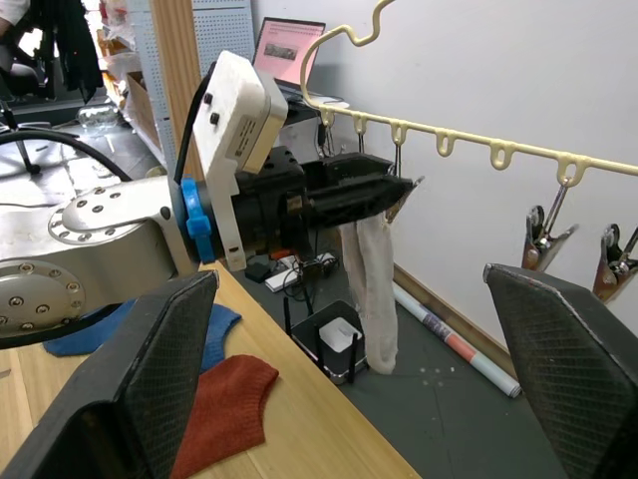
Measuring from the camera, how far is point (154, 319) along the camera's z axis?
0.07 m

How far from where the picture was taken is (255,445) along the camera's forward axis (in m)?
0.33

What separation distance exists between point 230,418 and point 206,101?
0.28 meters

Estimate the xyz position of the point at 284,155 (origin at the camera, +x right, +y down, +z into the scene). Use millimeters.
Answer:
(-18, -47, 223)

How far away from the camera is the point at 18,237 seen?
0.18m

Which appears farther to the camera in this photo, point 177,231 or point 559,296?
point 177,231

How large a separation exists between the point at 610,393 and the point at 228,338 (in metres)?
0.41

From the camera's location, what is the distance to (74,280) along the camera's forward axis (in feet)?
0.60

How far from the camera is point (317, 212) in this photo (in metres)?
0.22

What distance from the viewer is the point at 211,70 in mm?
187

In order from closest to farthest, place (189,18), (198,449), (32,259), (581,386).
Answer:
1. (581,386)
2. (32,259)
3. (198,449)
4. (189,18)

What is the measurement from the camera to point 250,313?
1.517 feet

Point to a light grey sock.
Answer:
(371,284)

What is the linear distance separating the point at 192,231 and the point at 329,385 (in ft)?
0.83

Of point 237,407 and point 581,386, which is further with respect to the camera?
point 237,407

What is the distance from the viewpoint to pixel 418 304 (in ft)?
4.27

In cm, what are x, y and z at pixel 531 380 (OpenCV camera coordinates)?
(4.7, 3.1, 8.3)
